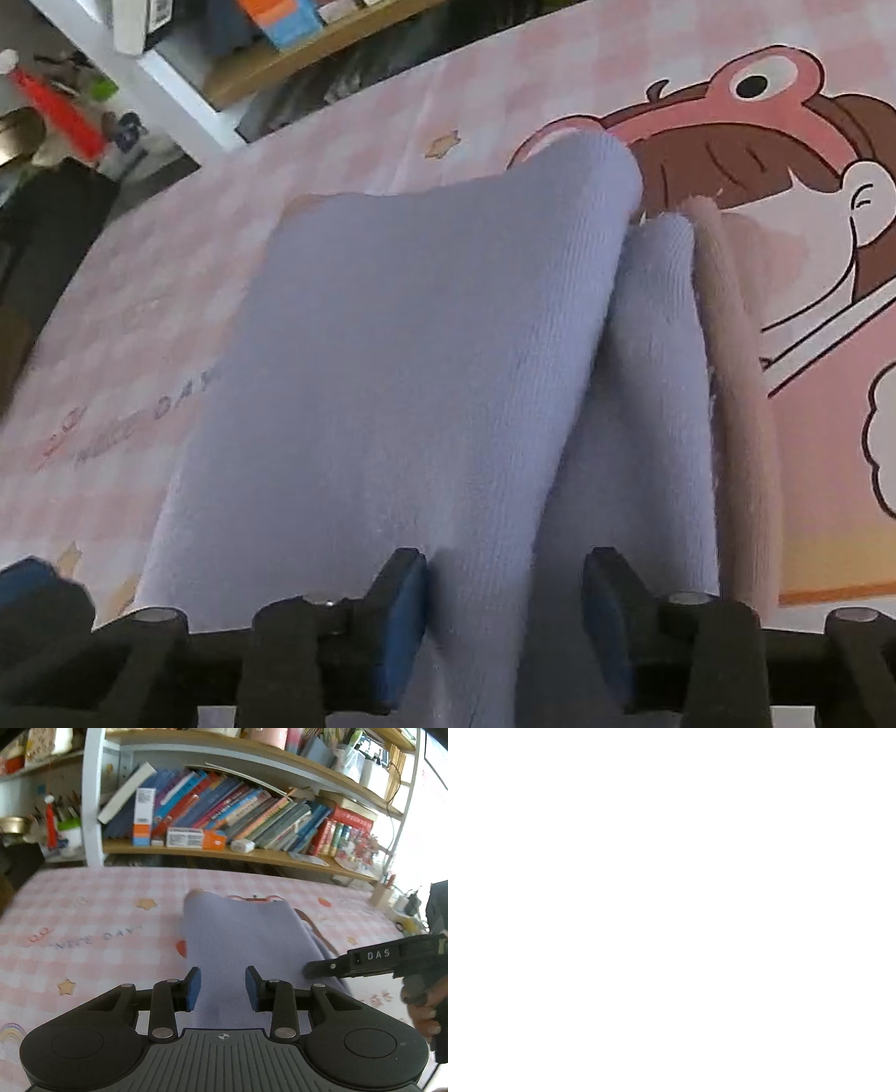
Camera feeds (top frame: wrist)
- pixel (x=731, y=227) depth estimate: 23.9 cm
- measured distance pixel (x=731, y=227) to pixel (x=81, y=545): 34.9 cm
- pixel (x=81, y=545) depth value: 37.0 cm
